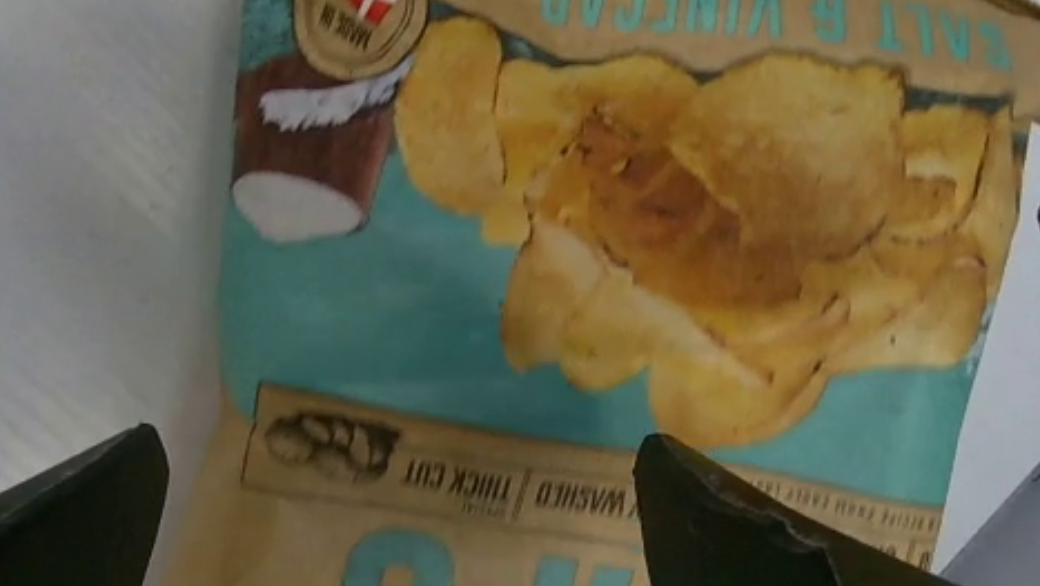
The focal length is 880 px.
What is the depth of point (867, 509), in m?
0.167
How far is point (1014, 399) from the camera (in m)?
0.351
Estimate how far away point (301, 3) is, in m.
0.161
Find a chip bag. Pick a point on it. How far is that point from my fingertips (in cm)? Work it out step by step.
Where the fingertips would meet: at (398, 449), depth: about 14.9 cm
Chip bag: at (629, 128), depth: about 16.2 cm
Ahead = object depth - fingertip depth = 16.2 - 14.9 = 1.3 cm
Right of the fingertips: about 4.2 cm
Down from the fingertips: about -5.8 cm
Straight-line distance = sqrt(ahead^2 + right^2 + down^2) = sqrt(1.3^2 + 4.2^2 + (-5.8)^2) = 7.3 cm
